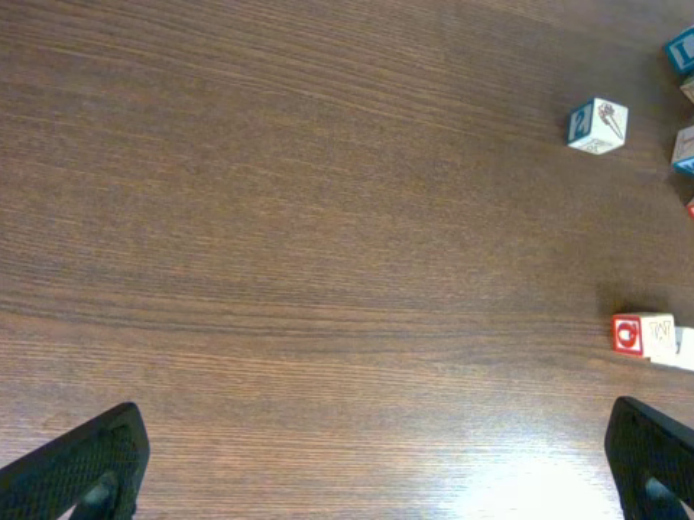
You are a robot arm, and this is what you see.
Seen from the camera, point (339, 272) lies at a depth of 12.6 in.
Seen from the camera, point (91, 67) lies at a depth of 11.9 in.
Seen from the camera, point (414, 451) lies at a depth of 12.6 in.
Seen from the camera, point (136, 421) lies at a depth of 3.7 in.
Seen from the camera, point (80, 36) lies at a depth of 11.9 in.
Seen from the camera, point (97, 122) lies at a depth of 11.8 in.
